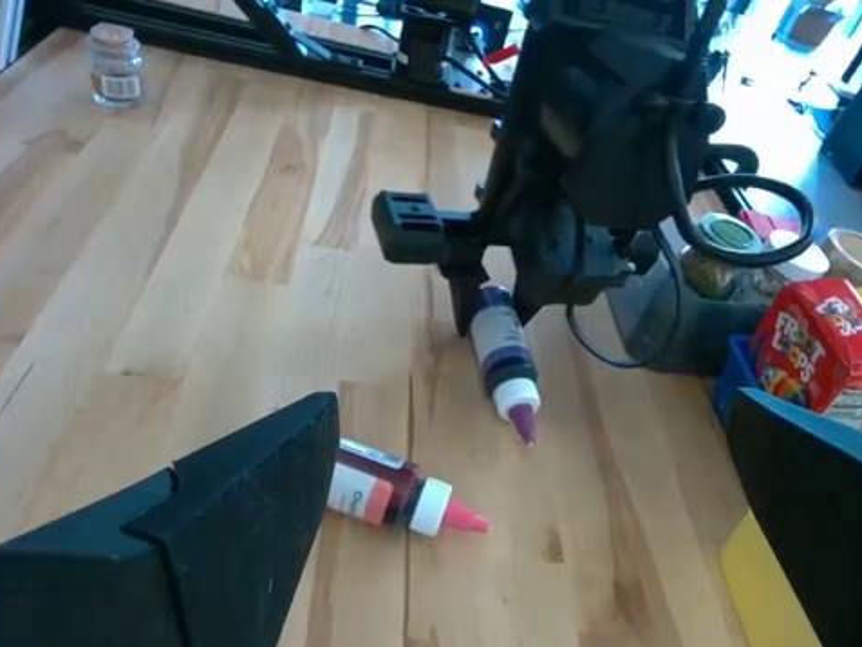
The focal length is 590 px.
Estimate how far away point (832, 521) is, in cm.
8.0
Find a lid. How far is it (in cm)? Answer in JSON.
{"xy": [721, 226], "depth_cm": 40.8}
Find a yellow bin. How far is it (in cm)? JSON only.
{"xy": [754, 595], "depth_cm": 31.3}
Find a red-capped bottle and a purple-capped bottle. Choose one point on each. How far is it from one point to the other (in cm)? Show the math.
Red-capped bottle: at (380, 490), depth ≈ 28.9 cm
Purple-capped bottle: at (497, 331), depth ≈ 36.7 cm
Difference across the image ≈ 9.7 cm
Depth difference = 36.7 − 28.9 = 7.8 cm
Total distance = √(difference across the image² + depth difference²) = √(9.7² + 7.8²) = 12.4 cm
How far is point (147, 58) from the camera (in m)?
0.576
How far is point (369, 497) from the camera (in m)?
0.289
